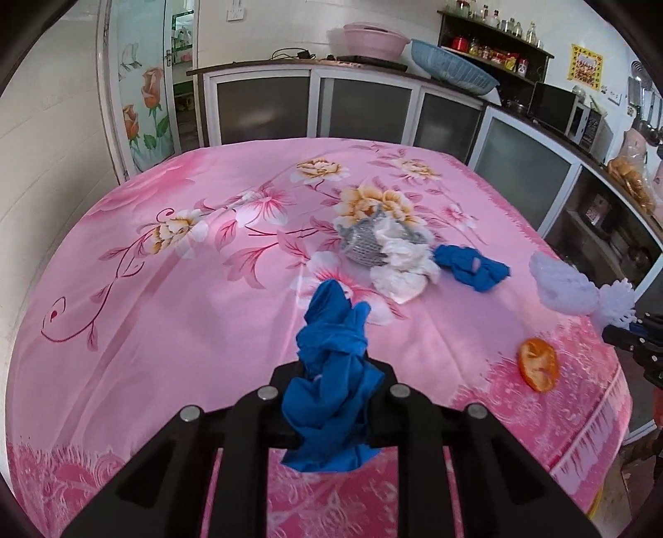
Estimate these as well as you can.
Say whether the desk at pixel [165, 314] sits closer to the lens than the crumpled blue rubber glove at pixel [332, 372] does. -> No
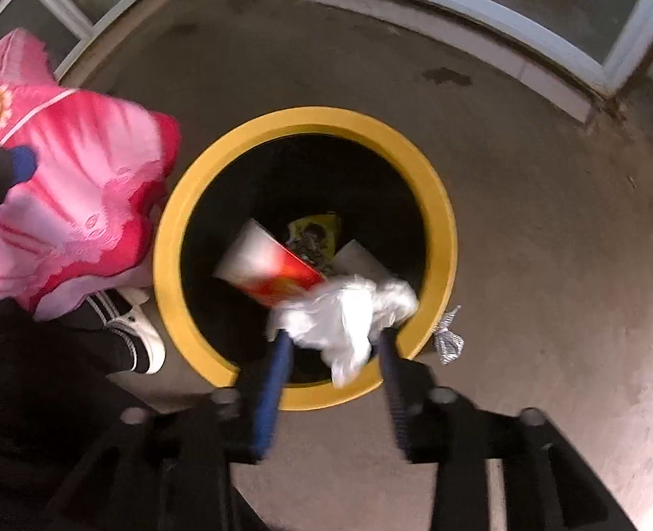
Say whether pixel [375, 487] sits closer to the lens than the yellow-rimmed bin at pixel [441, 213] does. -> No
